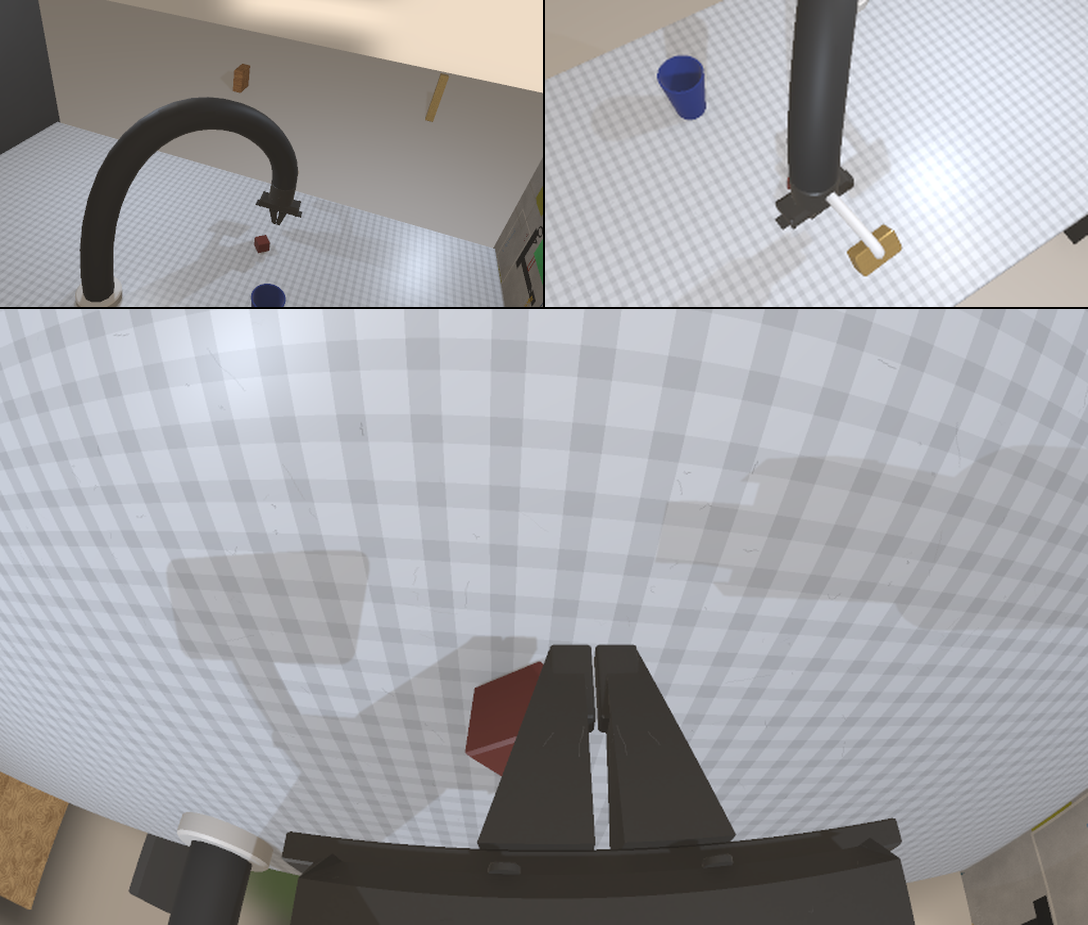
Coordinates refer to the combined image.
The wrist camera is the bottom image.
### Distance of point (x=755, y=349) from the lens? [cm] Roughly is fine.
approx. 10 cm

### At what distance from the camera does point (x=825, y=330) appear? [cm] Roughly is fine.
approx. 9 cm

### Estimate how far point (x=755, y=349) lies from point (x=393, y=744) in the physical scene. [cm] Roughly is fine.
approx. 21 cm

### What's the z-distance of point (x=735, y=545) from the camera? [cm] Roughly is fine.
approx. 14 cm

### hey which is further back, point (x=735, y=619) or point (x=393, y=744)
point (x=393, y=744)

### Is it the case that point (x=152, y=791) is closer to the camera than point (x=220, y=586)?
no

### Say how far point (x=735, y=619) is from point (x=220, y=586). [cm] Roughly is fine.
approx. 17 cm

